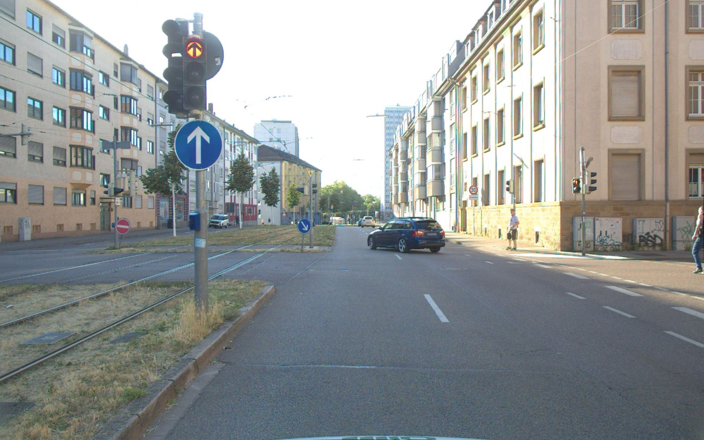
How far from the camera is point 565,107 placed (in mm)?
25234

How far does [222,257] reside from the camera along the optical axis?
2052cm

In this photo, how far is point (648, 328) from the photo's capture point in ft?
27.3

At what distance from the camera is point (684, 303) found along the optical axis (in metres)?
10.6

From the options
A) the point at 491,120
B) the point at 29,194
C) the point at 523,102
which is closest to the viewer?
the point at 523,102

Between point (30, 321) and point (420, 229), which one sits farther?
point (420, 229)

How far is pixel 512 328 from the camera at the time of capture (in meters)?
8.14

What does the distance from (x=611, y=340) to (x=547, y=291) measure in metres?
4.76

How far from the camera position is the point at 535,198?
28.7 m

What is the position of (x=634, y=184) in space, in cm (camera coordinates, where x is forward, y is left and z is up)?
(2546, -1191, 129)

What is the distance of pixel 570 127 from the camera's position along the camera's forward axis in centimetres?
2520

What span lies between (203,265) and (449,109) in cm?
3606

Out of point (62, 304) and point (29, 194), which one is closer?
point (62, 304)

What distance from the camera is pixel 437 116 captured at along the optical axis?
53767mm

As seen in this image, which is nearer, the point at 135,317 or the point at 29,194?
the point at 135,317

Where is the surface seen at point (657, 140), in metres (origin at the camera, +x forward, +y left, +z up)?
(25.19, -12.76, 3.06)

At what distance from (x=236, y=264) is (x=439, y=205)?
3979cm

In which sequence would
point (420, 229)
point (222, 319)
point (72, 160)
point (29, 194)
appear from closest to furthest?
point (222, 319)
point (420, 229)
point (29, 194)
point (72, 160)

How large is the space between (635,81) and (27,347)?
1000 inches

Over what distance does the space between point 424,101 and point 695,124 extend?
4138 cm

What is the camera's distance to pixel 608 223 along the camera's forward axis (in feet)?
81.2

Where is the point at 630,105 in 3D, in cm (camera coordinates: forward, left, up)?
(2544, -1171, 453)

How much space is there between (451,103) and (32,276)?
39380mm
